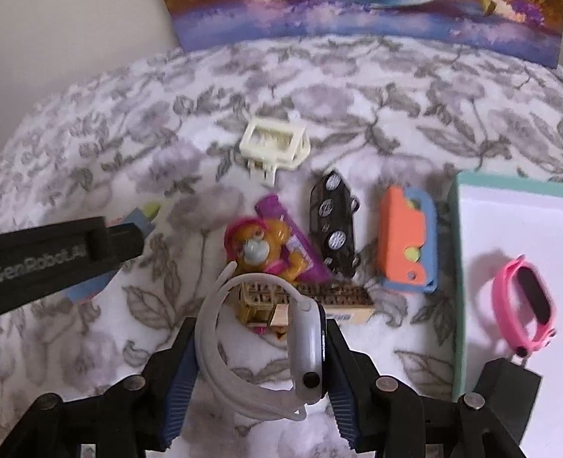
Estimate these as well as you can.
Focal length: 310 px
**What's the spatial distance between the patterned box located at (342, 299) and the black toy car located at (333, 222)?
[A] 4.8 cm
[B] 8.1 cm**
A

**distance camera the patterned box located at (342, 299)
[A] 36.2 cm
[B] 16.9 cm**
B

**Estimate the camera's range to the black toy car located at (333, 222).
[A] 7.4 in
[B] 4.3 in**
A

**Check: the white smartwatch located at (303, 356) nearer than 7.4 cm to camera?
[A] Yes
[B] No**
B

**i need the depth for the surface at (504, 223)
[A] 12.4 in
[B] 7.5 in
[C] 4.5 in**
B

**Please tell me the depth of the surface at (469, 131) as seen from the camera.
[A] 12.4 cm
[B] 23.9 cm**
B

